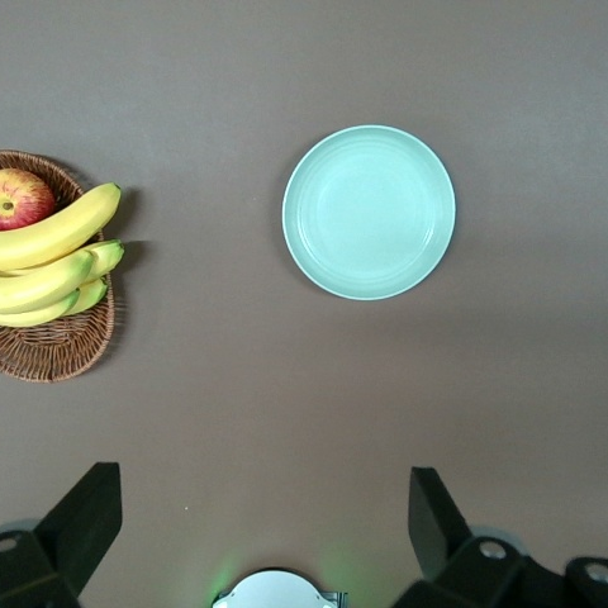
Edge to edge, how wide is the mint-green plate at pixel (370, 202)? Approx. 19.7 cm.
